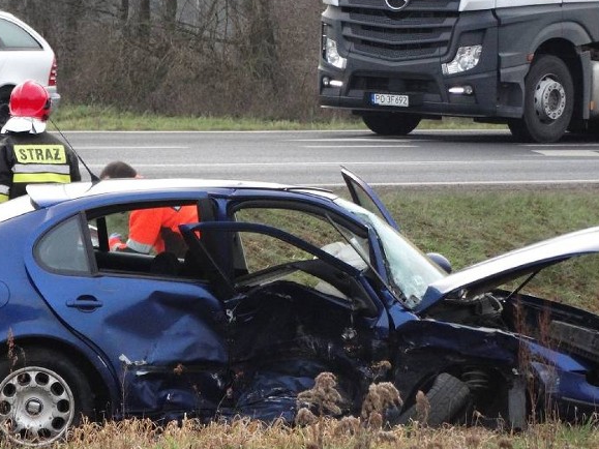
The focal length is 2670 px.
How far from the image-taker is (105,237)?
47.7 ft

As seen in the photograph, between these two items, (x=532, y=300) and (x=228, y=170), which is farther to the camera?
(x=228, y=170)

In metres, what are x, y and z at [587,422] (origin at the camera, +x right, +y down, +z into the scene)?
(1.37, 0.95, 12.77)

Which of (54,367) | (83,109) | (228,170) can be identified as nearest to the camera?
(54,367)

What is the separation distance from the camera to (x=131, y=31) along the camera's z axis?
182ft

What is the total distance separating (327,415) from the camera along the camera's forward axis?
12805mm

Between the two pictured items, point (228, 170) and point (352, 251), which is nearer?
point (352, 251)

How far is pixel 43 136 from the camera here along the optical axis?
16.3 m

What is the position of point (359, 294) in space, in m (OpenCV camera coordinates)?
(0.29, 0.34, 12.84)

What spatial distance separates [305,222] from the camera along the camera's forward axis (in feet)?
74.7

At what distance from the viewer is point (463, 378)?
13.0 metres

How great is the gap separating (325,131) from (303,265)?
28.5m

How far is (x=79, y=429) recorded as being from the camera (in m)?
12.2

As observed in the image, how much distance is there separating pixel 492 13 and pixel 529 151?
2087 millimetres

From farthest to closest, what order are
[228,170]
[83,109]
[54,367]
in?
[83,109], [228,170], [54,367]

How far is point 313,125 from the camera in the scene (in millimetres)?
44632

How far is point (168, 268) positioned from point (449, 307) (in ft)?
4.79

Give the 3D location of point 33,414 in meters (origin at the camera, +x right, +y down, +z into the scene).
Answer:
(-1.25, 0.89, 12.54)

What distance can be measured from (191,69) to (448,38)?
19.8 meters

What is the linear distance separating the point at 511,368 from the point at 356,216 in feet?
4.24

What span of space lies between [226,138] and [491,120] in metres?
4.09

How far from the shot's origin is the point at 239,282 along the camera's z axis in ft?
43.5

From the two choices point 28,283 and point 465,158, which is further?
point 465,158
